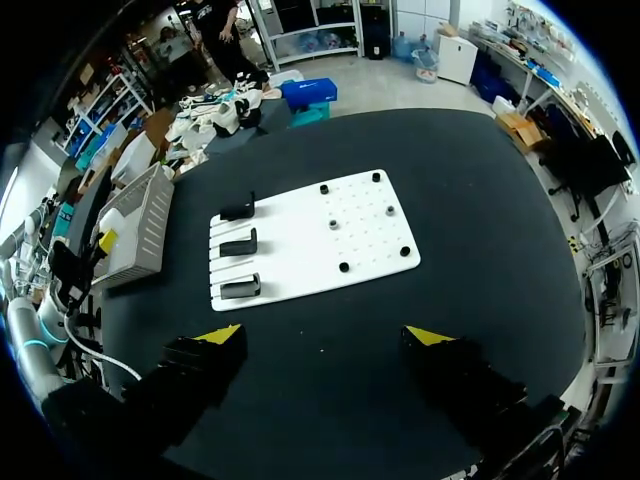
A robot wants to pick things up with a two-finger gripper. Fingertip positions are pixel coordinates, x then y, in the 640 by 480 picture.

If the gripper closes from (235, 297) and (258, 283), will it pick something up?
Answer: No

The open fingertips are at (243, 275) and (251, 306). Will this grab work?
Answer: Yes

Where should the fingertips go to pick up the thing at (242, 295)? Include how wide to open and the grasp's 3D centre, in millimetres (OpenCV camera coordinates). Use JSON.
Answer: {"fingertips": [[245, 275], [249, 305]], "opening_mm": 42, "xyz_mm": [-103, 53, 266]}

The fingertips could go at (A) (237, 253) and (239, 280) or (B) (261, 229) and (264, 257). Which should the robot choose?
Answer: B

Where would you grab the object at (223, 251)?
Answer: [[243, 237], [245, 263]]

